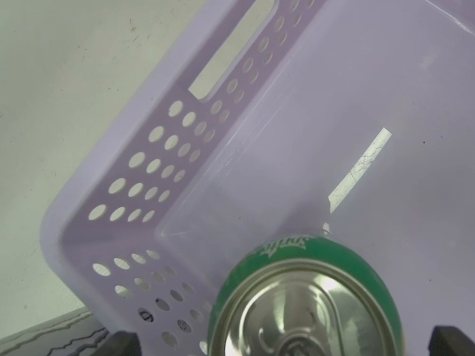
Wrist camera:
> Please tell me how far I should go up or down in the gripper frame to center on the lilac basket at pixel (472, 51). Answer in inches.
2.0 in up
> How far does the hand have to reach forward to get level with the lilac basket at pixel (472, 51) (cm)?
15.0 cm
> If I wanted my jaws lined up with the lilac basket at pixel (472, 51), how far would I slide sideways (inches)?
5.1 in to the right
